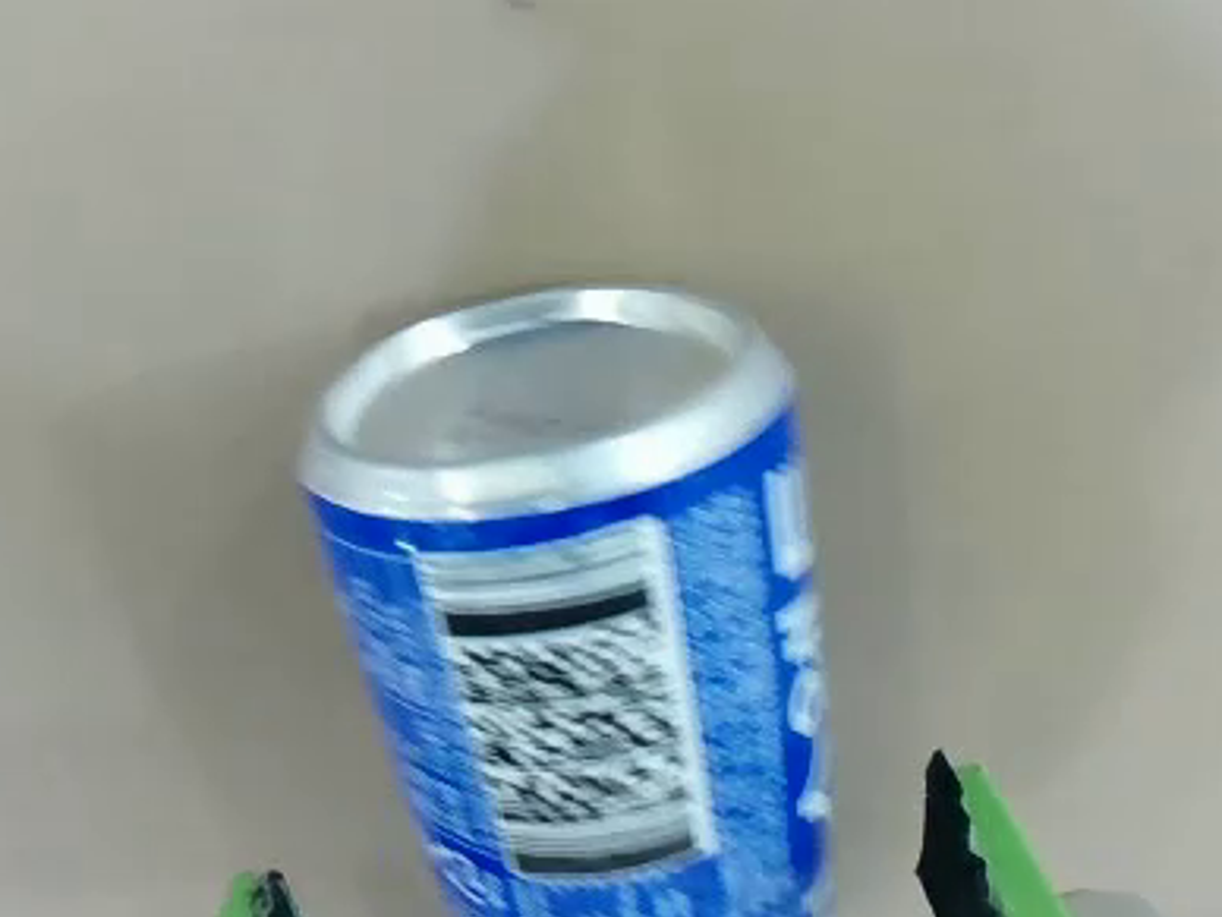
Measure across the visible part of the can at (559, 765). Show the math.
Real size ≈ 4.7 cm
Endpoints: (408, 799), (820, 709)
Size in pixels = √((820 − 408)² + (799 − 709)²) = 422 px
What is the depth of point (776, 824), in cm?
12.1
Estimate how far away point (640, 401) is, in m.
0.109
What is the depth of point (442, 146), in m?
0.132
